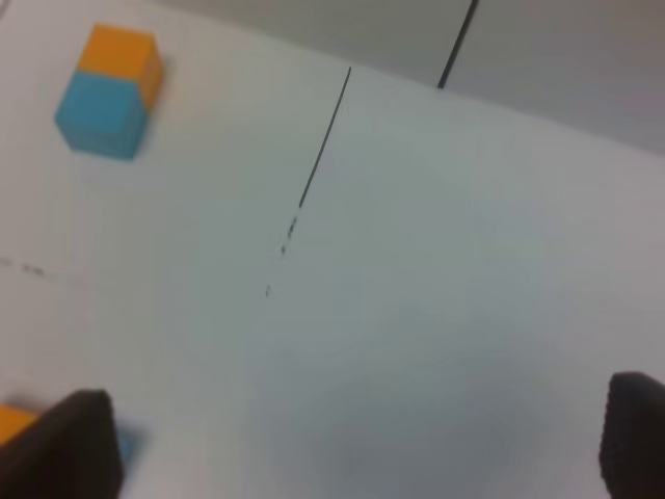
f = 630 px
Horizontally, the cyan block at <100, 116> is offset from the gripper to the left.
The end effector points straight at the orange block at <118, 52> after shifting 13.3 cm left and 3.2 cm up.
The gripper's remaining advance to be level with the orange block at <118, 52> is 34.0 cm.
